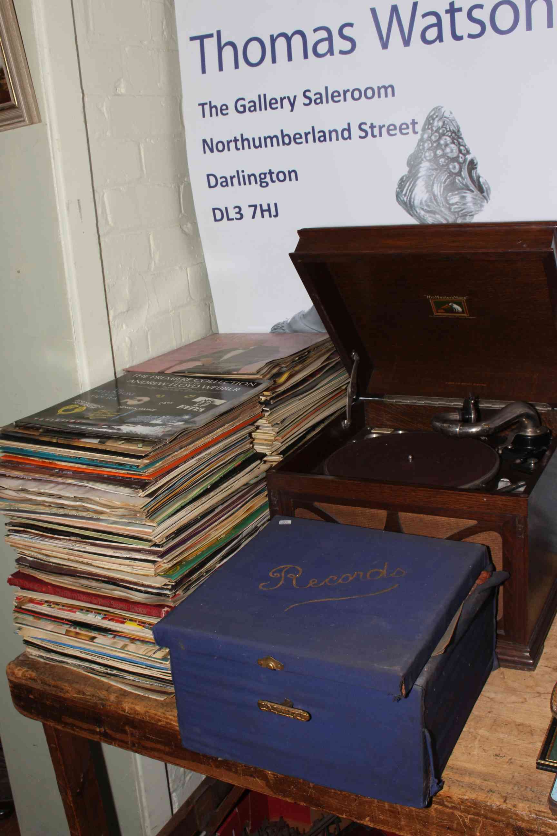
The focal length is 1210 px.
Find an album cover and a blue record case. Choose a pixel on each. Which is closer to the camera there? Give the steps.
Album cover: pixel (145, 405), depth ≈ 164.2 cm
Blue record case: pixel (337, 657), depth ≈ 130.3 cm
Compare the depths: 130.3 < 164.2
Answer: blue record case
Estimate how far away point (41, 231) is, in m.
1.733
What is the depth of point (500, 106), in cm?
174.2
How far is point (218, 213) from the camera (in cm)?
201.6
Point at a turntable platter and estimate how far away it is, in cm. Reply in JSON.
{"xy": [417, 459], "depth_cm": 170.6}
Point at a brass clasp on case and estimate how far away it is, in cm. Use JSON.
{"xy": [284, 710], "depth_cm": 134.7}
